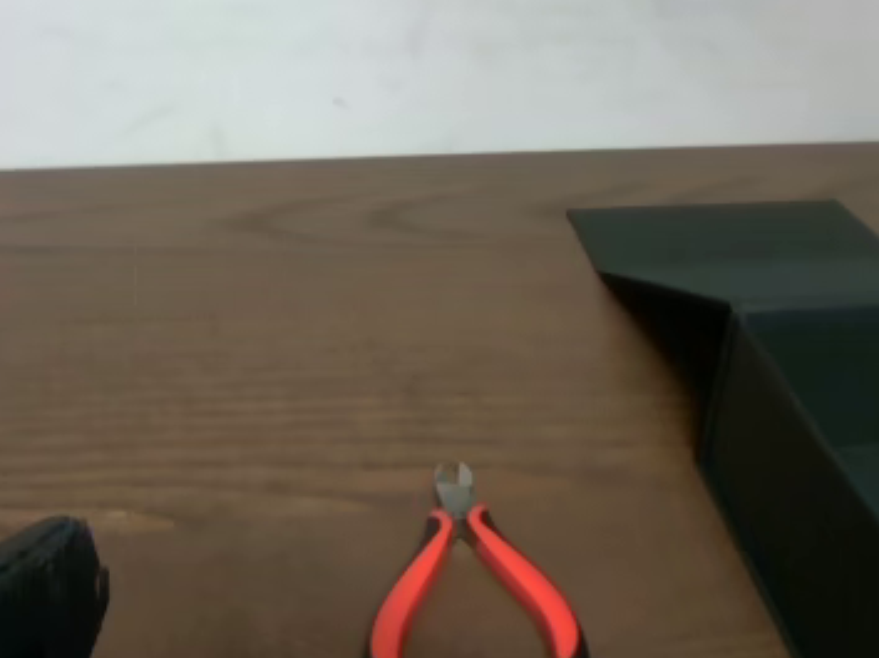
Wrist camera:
The horizontal offset in the image from the tool tip to the pliers at x=460, y=520 is 1.4 centimeters to the left.
The approach depth from the fingertips to the pliers at x=460, y=520 is about 17.1 centimeters.
